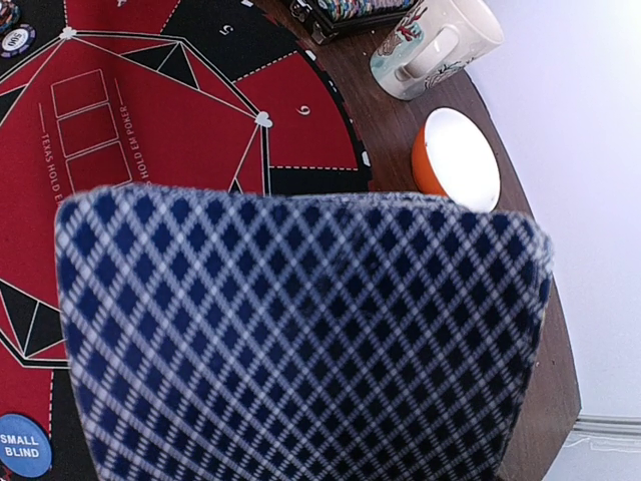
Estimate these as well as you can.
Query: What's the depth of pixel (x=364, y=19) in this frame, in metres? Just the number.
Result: 0.337
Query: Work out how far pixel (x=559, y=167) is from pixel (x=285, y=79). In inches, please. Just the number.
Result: 16.3
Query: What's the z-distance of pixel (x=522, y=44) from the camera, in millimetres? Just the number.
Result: 394
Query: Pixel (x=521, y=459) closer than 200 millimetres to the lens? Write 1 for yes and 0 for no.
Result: 0
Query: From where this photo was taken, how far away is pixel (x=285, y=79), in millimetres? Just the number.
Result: 301
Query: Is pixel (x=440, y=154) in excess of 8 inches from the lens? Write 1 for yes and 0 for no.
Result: 1
